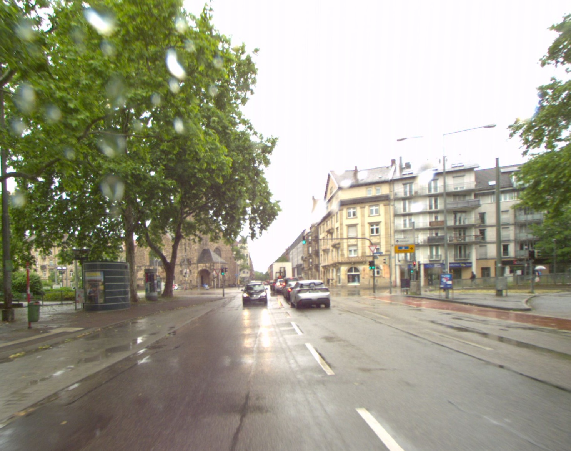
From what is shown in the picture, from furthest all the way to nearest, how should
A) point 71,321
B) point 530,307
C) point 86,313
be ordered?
point 530,307, point 86,313, point 71,321

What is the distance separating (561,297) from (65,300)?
35822 millimetres

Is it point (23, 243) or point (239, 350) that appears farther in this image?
point (23, 243)

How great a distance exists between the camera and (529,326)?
11.8 metres

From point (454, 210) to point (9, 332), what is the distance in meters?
64.2

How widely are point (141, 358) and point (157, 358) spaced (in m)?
0.45

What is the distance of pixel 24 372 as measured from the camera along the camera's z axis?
21.4 feet

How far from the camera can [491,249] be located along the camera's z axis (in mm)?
63056

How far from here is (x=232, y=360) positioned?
7.26 meters

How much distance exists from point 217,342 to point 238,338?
0.73 meters

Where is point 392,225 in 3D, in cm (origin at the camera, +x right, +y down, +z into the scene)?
(1813, 43, 6479)

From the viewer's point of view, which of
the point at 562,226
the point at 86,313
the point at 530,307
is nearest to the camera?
the point at 86,313

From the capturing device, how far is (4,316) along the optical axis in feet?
52.8

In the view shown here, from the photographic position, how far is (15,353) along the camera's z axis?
25.7ft

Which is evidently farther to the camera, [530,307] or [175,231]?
[175,231]

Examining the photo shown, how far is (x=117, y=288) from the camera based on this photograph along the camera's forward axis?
58.7ft

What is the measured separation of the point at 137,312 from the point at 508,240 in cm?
6238

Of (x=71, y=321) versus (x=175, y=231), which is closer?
(x=71, y=321)

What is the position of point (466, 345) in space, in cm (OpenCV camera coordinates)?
(420, 287, 846)

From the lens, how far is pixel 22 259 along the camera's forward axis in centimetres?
2284

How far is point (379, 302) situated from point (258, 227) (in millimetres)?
16510

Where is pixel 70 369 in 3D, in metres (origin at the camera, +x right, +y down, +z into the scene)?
(-4.70, 3.09, 6.72)

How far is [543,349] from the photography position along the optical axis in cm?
816
